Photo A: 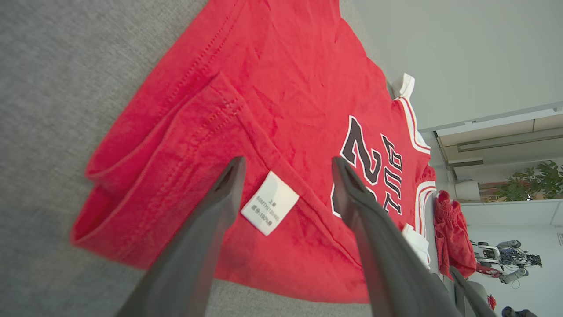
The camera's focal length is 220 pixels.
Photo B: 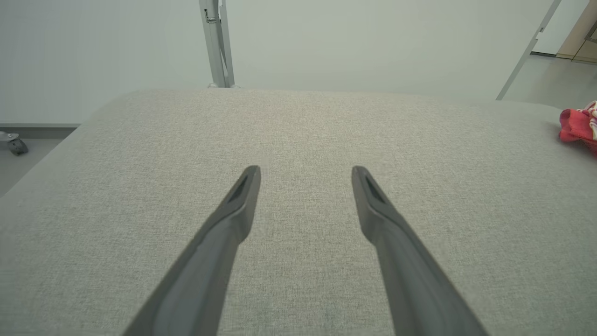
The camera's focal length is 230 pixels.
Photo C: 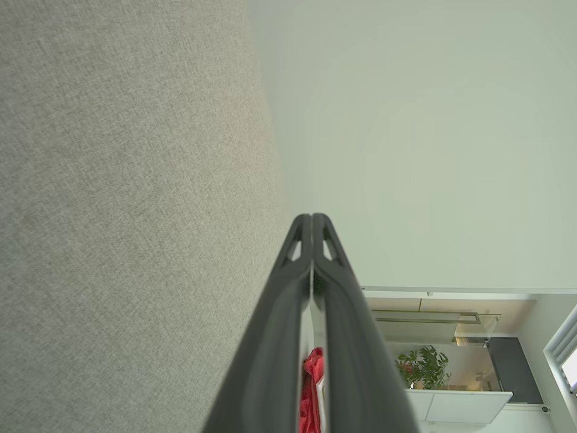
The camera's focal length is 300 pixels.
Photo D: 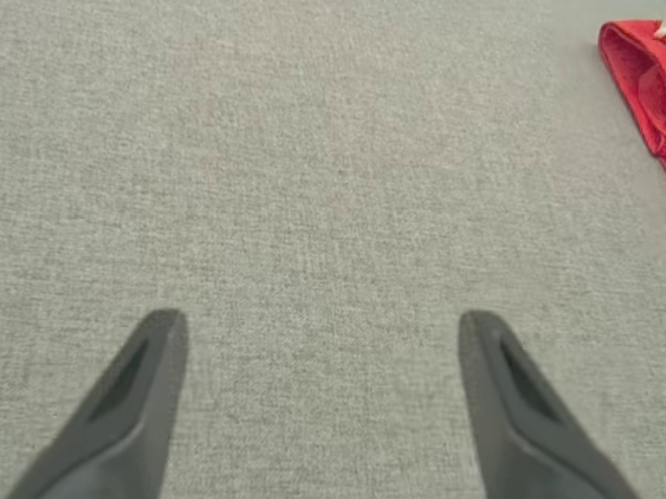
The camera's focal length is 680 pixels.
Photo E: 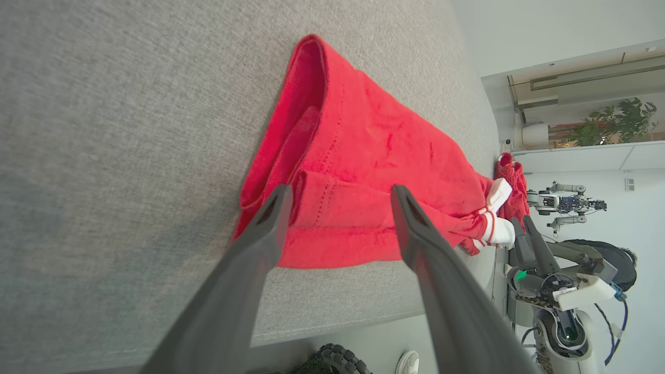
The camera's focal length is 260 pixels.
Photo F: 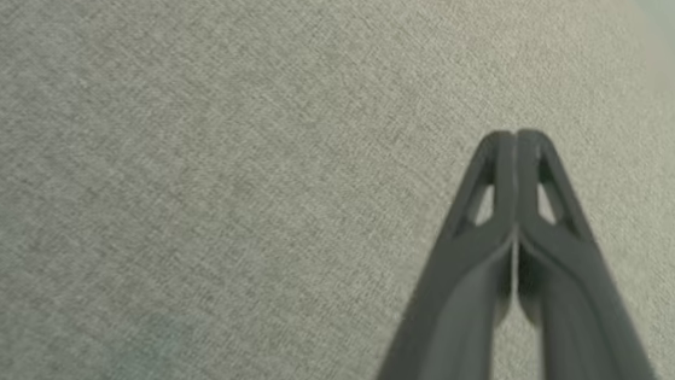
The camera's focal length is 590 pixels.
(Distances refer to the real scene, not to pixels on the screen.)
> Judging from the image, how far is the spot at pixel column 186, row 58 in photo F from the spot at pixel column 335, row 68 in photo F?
approx 47 millimeters
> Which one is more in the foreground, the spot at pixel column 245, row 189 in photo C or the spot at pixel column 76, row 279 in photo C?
The spot at pixel column 76, row 279 in photo C, by the look of it.
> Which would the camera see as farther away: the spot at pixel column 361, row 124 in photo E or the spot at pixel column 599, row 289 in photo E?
Looks like the spot at pixel column 599, row 289 in photo E.
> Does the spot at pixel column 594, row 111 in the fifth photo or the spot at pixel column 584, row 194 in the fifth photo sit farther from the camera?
The spot at pixel column 594, row 111 in the fifth photo is the more distant one.
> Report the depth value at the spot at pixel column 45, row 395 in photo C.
132 millimeters or so.
